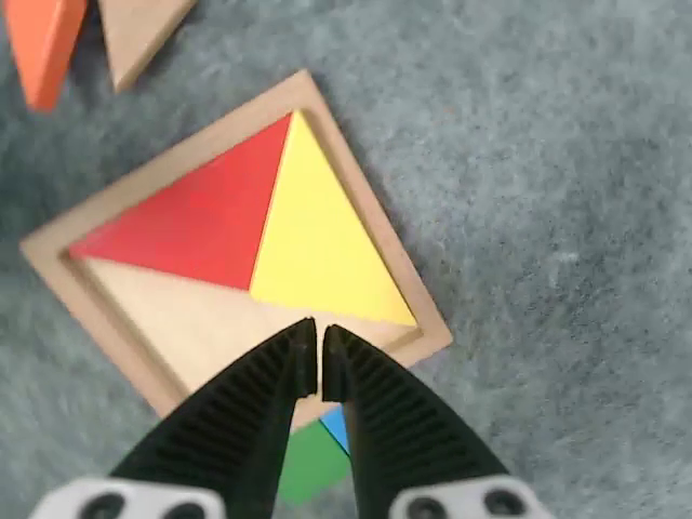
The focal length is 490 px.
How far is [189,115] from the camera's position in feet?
0.579

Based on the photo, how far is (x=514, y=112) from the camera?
7.42 inches

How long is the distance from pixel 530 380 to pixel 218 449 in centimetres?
17.6

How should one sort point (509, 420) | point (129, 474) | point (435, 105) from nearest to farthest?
point (129, 474), point (435, 105), point (509, 420)

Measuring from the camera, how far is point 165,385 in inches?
7.89

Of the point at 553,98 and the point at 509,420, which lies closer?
the point at 553,98

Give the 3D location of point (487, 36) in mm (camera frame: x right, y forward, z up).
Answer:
(48, 179, 82)

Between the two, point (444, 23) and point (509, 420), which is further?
point (509, 420)

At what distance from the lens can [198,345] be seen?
7.95 inches

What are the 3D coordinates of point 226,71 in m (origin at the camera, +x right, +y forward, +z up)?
(-0.046, 0.173, 0.067)

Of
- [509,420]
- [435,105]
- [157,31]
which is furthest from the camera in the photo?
[509,420]

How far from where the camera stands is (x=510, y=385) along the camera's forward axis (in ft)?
0.740

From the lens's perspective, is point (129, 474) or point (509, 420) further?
point (509, 420)

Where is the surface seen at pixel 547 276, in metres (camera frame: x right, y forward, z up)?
(0.082, 0.211, -0.007)

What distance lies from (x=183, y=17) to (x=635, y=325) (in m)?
0.224

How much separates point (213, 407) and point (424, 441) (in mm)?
41

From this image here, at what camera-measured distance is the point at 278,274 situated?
187 mm

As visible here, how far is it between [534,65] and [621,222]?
0.250 ft

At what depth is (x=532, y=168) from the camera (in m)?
0.196

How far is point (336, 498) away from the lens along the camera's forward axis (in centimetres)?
23.4

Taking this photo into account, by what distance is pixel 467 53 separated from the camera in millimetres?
180

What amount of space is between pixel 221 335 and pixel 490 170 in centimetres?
12.8

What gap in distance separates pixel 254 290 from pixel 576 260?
0.136 meters
